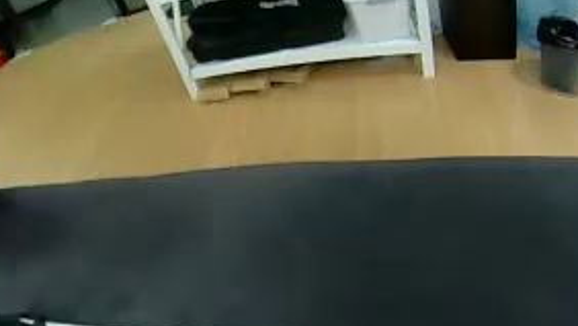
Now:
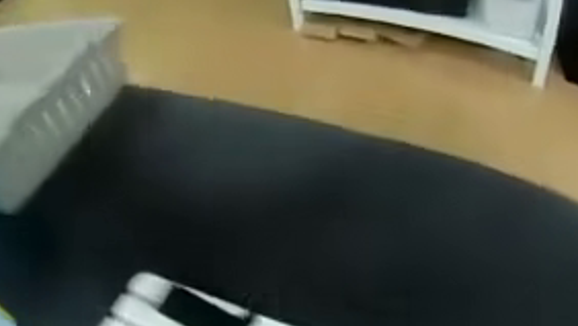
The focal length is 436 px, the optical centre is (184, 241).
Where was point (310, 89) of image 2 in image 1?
[213, 149]
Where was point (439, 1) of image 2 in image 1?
[315, 31]
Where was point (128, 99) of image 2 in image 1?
out of view
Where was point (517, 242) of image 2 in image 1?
[270, 211]
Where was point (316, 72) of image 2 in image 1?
[216, 133]
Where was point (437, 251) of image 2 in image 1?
[194, 240]
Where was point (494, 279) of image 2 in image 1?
[245, 246]
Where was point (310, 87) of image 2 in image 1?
[212, 148]
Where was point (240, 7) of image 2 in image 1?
[142, 90]
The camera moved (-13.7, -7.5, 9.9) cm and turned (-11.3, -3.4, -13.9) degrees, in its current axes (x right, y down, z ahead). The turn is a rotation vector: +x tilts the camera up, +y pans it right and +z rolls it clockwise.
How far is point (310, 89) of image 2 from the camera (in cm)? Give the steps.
Match in image 1: (213, 149)
Lens distortion: too large to triangulate
Depth: about 154.3 cm
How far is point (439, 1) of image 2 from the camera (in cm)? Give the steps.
Match in image 1: (315, 31)
Lens distortion: too large to triangulate
Depth: about 136.0 cm
